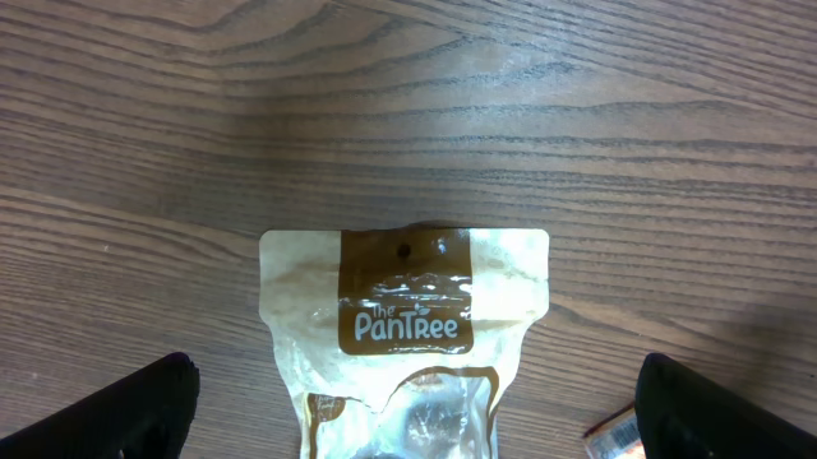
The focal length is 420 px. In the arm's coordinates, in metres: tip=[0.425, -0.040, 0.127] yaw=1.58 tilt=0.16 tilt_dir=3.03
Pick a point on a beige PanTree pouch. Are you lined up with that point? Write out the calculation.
Beige PanTree pouch: pixel (401, 307)
Where the gripper would land: (403, 220)
Gap right in the picture ≈ -0.001 m
Gap up in the picture ≈ -0.041 m
Picture right, in the arm's axes = (cos(yaw), sin(yaw)) = (cos(1.58), sin(1.58)) = (-0.009, 1.000)
Picture up, in the arm's axes = (-sin(yaw), cos(yaw)) = (-1.000, -0.009)
Move = gap right × picture right + gap up × picture up = -0.001 × (-0.009, 1.000) + (-0.041) × (-1.000, -0.009) = (0.041, -0.001) m
New position = tip + move = (0.425, -0.040) + (0.041, -0.001) = (0.466, -0.041) m
Distance to move = √(0.041² + (-0.001)²) = 0.041 m
Lined up (within 0.02 m)? 0.041 ≥ 0.02, so no
